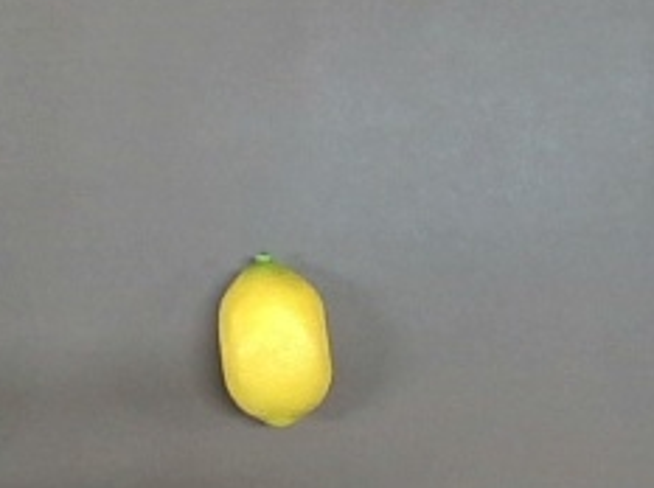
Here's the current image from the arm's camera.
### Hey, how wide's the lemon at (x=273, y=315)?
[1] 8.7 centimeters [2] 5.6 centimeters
[2]

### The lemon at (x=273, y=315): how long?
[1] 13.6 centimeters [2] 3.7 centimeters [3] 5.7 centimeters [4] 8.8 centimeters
[4]

